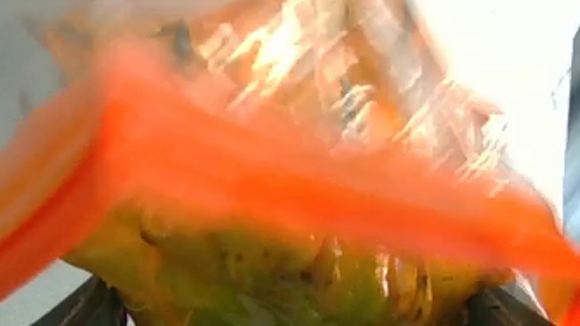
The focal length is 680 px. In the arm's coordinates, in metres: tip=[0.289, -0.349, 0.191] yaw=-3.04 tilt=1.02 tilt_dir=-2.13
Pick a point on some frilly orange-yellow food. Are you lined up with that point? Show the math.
Frilly orange-yellow food: pixel (254, 266)
Going straight down, the gripper lands at: (300, 291)
Error right in the picture ≈ -0.019 m
Error up in the picture ≈ 0.010 m
Picture right, in the arm's axes = (cos(yaw), sin(yaw)) = (cos(-3.04), sin(-3.04)) = (-0.995, -0.101)
Picture up, in the arm's axes = (-sin(yaw), cos(yaw)) = (0.101, -0.995)
Move = error right · picture right + error up · picture up = -0.019 · (-0.995, -0.101) + 0.010 · (0.101, -0.995) = (0.020, -0.008) m
Target = tip + move = (0.289, -0.349) + (0.020, -0.008) = (0.309, -0.357) m
Distance to move = √(0.020² + (-0.008)²) = 0.022 m
Lined up (within 0.02 m)? 0.022 ≥ 0.02, so no
